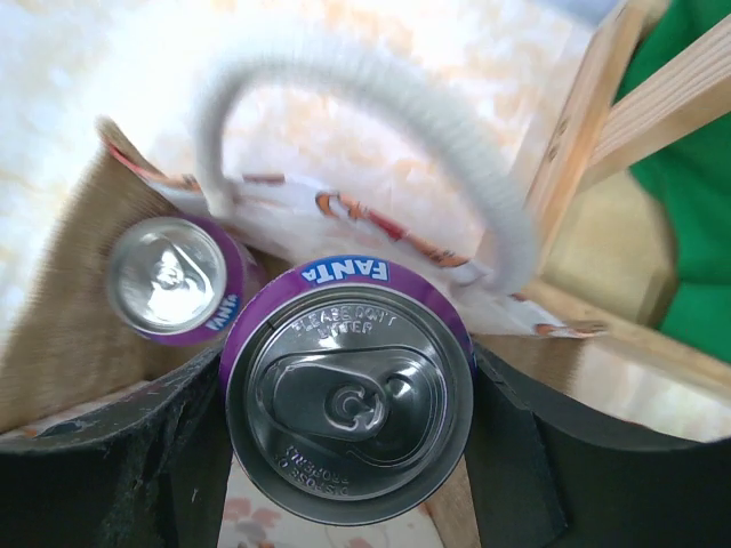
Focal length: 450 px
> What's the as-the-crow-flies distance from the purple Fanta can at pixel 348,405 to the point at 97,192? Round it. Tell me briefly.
Roughly 6 inches in a straight line.
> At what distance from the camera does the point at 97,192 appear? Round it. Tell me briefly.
Roughly 7 inches.
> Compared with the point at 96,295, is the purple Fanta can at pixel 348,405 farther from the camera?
No.
